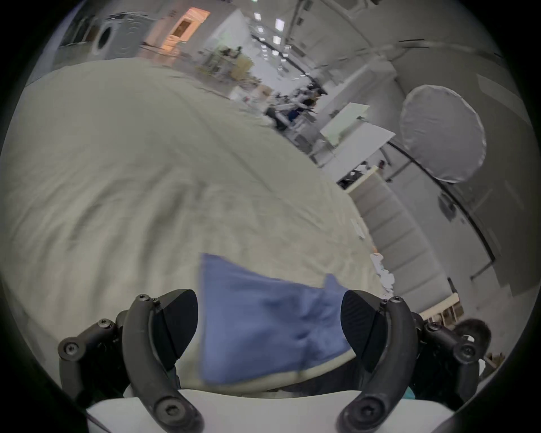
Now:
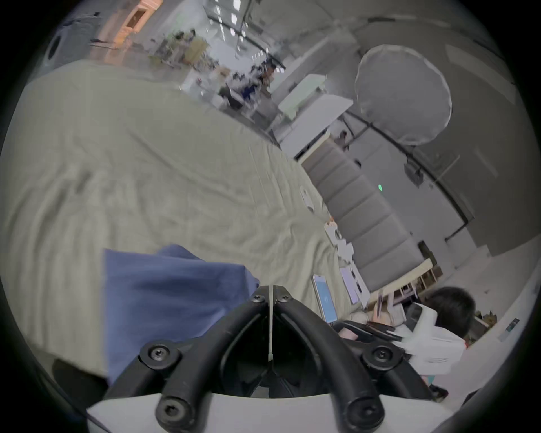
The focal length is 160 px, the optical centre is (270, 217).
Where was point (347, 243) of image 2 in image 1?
[389, 273]
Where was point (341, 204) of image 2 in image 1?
[385, 236]
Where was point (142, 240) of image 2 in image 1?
[270, 257]
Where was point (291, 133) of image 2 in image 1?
[332, 160]
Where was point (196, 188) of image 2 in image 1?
[293, 213]
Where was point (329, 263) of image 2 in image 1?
[376, 289]
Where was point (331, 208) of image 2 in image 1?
[375, 239]
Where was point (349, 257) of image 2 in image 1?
[389, 286]
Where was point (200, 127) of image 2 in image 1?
[275, 152]
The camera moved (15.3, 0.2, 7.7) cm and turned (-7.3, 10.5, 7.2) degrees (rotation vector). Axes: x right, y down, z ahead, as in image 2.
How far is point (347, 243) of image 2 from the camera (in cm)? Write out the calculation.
Same point in image 1: (389, 273)
Lens distortion: too large to triangulate
Depth by eye: about 85.9 cm
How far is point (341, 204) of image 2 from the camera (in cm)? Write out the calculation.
Same point in image 1: (385, 236)
Lens distortion: too large to triangulate
Depth by eye: about 94.5 cm
